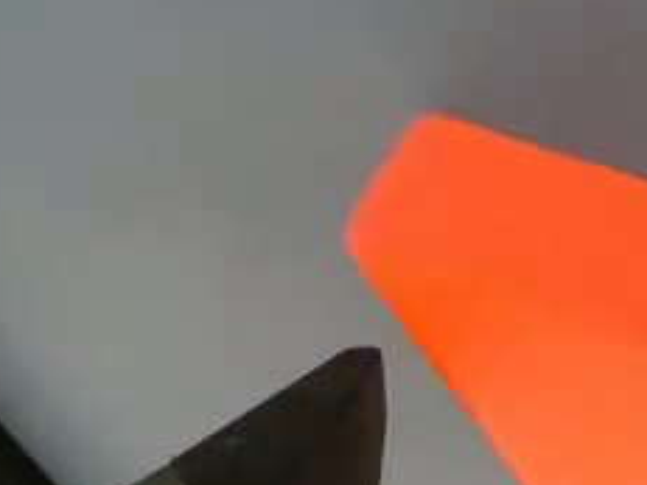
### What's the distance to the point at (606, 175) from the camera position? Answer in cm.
About 10.4 cm.

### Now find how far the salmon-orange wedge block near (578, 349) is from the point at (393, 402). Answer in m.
Around 0.054 m, point to point.

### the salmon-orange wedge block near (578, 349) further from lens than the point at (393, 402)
nope

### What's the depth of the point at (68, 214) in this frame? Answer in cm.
About 13.7 cm.

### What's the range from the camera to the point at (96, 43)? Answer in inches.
I'd say 4.7 in.

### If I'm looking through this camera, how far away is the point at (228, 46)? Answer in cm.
Somewhere near 11.4 cm.

